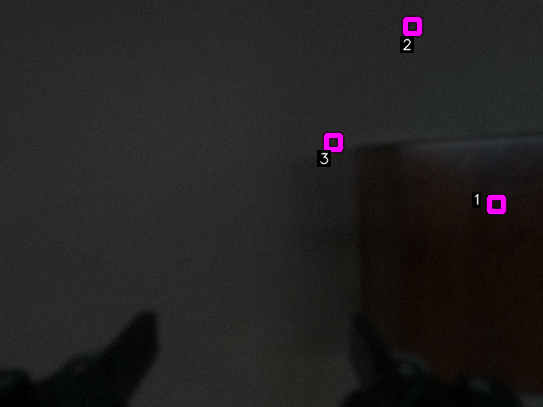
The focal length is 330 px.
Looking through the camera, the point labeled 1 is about 40.1 cm away.
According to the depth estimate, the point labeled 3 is 60.3 cm from the camera.
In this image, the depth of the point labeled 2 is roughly 57.1 cm.
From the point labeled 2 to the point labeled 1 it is 35.8 cm.
